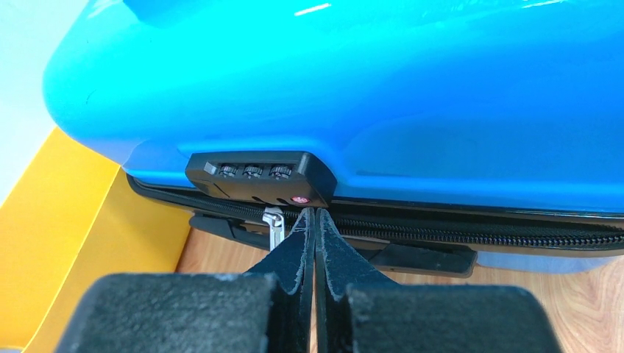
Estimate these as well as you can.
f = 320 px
Camera distance of pixel column 27, row 189? I need it in m.
0.394
farther from camera: pixel column 222, row 64 or pixel column 183, row 255?
pixel column 183, row 255
Find the depth of pixel column 178, row 174. I need it in m.
0.215
What's the depth of the black combination lock near column 262, row 176 in this frame? I need it in m.
0.150
Pixel column 172, row 91 further away than pixel column 121, row 110?
Nope
Need depth of pixel column 578, row 50 from the camera. I need it in m.
0.079
How far off is pixel column 172, row 91 from the black combination lock near column 262, row 176? I need it in m.
0.058
